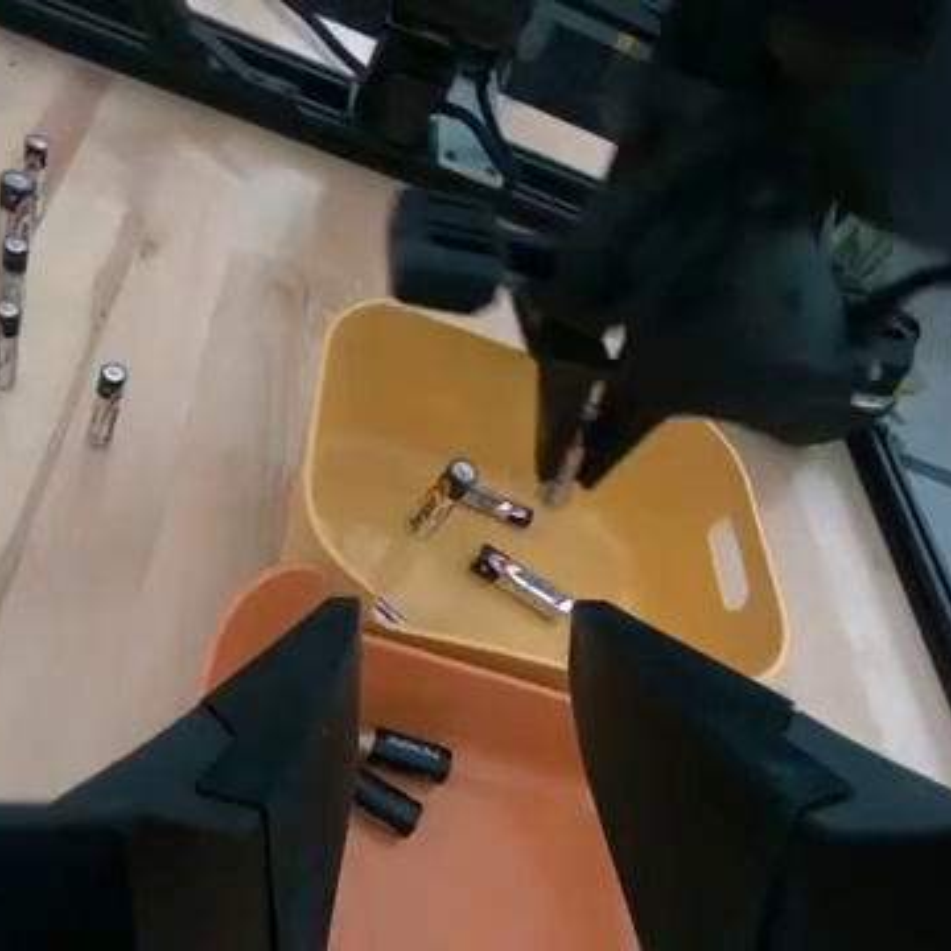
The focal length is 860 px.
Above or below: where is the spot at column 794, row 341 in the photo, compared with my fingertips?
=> Above
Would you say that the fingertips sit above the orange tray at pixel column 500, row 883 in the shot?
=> Yes
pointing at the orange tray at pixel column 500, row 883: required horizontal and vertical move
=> Right 2.9 cm, down 18.8 cm
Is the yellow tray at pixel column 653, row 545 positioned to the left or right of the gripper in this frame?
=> Right
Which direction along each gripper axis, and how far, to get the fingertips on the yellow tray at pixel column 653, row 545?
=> Right 11.7 cm, down 11.9 cm, forward 28.3 cm
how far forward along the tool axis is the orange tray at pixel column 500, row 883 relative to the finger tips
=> ~14.1 cm
